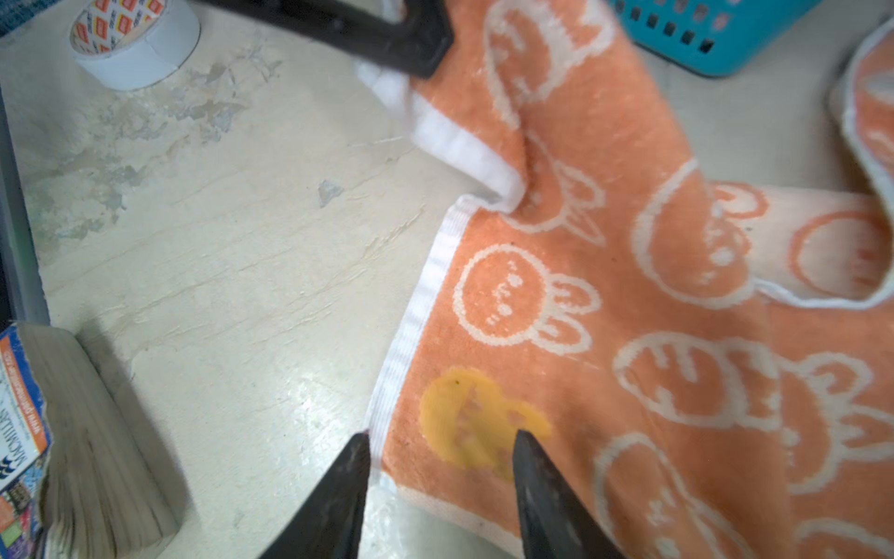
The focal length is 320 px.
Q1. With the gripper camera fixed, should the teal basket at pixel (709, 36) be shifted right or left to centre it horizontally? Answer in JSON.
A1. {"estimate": "left"}

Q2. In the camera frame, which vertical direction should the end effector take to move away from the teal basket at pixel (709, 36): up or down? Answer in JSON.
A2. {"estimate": "down"}

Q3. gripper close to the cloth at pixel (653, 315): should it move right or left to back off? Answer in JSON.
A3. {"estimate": "left"}

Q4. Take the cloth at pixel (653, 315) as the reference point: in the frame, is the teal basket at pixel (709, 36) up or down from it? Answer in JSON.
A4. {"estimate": "up"}

